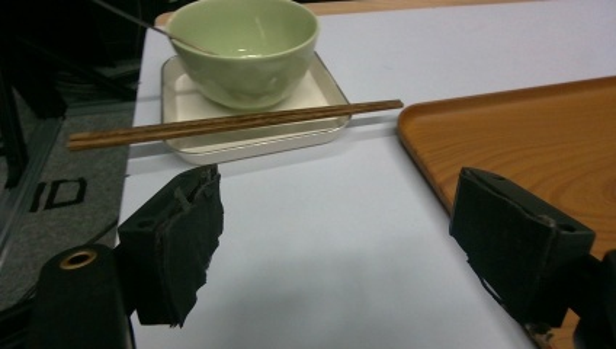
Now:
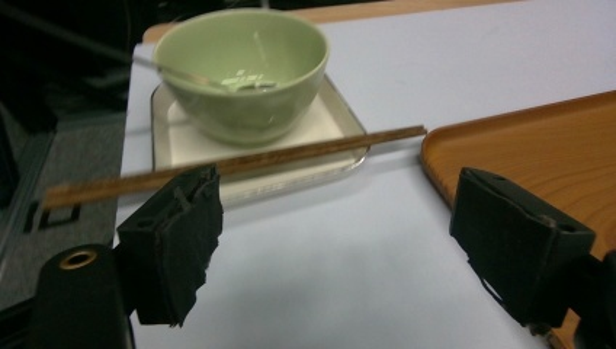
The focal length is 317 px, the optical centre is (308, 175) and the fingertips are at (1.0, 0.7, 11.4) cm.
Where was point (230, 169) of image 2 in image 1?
[228, 126]
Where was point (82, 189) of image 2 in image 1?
[99, 136]
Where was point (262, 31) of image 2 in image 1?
[262, 15]
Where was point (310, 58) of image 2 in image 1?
[303, 37]
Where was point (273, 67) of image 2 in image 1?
[271, 45]
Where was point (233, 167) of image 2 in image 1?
[230, 125]
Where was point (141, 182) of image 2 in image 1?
[151, 132]
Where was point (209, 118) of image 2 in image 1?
[213, 84]
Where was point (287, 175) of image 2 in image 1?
[278, 135]
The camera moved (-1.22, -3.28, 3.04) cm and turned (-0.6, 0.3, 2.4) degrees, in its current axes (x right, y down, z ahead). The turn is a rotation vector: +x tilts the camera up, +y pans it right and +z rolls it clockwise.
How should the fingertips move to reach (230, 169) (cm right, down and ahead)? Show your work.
Match in image 1: (228, 126)
Lens distortion: small
Corrected for the turn = (228, 126) rotated by (0.6, -0.3, -2.4) degrees = (224, 126)
Disparity in y = 126 − 169 = -43 px
Pixels from centre = 126 − 175 = -49 px
Depth = (focal length × move down − pixels from centre × move ahead) / disparity = (317 × (-3.28) − (-49) × 3.04) / (-43) = (-1039.76 − (-148.96)) / (-43) = -890.8 / (-43) = 20.7 cm
Right of the camera = (x − centre x) × depth / focal length = (230 − 308) × 20.7 / 317 = -5.1 cm
Down from the camera = (y − centre y) × depth / focal length = (169 − 175) × 20.7 / 317 = -0.4 cm
From the fingertips = (right, down, depth) − fingertips = (-5.1, -0.4, 20.7) − (1.0, 0.7, 11.4) = (-6.1, -1.1, 9.3) cm
Would closing now pinch that exact spot? no
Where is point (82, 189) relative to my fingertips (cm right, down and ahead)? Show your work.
Match in image 1: (99, 136)
Lens distortion: small
Corrected for the turn = (99, 136) rotated by (0.6, -0.3, -2.4) degrees = (95, 141)
Disparity in y = 141 − 189 = -48 px
Pixels from centre = 141 − 175 = -34 px
Depth = (focal length × move down − pixels from centre × move ahead) / disparity = (317 × (-3.28) − (-34) × 3.04) / (-48) = (-1039.76 − (-103.36)) / (-48) = -936.4 / (-48) = 19.5 cm
Right of the camera ≈ -14.1 cm
Down from the camera ≈ 0.9 cm
From the fingertips = (right, down, depth) − fingertips = (-14.1, 0.9, 19.5) − (1.0, 0.7, 11.4) = (-15.1, 0.2, 8.1) cm
Would closing now pinch that exact spot? no
